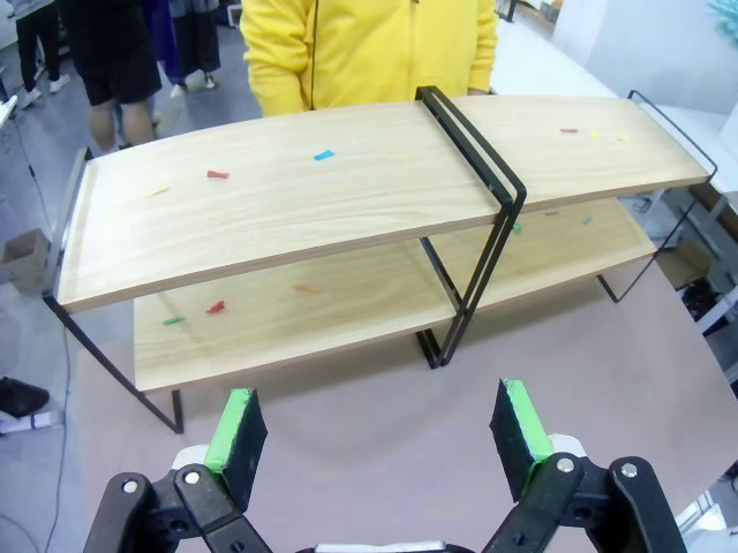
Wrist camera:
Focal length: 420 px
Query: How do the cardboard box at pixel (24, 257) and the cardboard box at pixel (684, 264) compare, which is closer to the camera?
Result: The cardboard box at pixel (24, 257)
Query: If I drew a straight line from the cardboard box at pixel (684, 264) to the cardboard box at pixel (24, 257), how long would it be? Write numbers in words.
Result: Three hundred thirty-two centimetres
